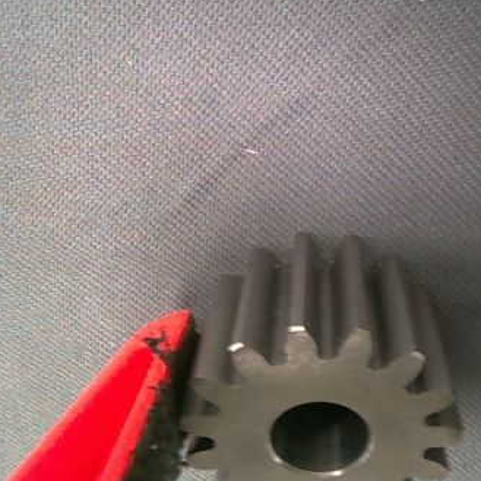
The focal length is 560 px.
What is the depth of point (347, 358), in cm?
7.3
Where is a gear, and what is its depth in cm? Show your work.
Position in the image: (309, 415)
Endpoints: (186, 406), (443, 355)
Size in the image = sqrt((443 - 186)^2 + (406 - 355)^2) = 262 px
Real size ≈ 3.7 cm
Depth = focal length * real size / size in the image = 560 * 3.7 / 262 = 7.9 cm
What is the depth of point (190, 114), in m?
0.091
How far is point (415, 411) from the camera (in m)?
0.076
